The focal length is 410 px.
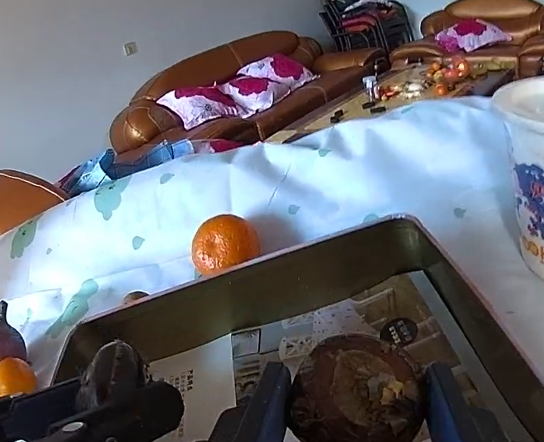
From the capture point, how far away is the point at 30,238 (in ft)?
1.297

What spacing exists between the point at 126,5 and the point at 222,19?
907 mm

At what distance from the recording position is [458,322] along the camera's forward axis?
0.178 metres

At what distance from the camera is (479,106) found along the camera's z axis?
0.277 metres

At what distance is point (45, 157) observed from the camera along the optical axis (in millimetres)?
2350

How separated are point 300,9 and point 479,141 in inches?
165.04

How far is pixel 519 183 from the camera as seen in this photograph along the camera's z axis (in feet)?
0.583

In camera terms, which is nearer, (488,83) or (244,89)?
(488,83)

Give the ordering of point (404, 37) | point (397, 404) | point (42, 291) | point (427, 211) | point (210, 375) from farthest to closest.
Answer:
point (404, 37) → point (42, 291) → point (427, 211) → point (210, 375) → point (397, 404)

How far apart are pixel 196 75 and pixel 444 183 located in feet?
9.253

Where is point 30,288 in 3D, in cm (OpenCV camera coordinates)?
(-25.2, 6.0, 36.9)

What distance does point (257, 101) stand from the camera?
256.9 centimetres

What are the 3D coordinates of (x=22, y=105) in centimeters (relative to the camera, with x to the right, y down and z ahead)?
(-160.0, -75.1, 219.5)

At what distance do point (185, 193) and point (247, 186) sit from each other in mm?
55

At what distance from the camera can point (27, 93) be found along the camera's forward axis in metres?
2.211

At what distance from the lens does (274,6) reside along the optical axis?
362.2cm

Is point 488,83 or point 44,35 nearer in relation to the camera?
point 488,83

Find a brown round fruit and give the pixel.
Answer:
(356, 400)
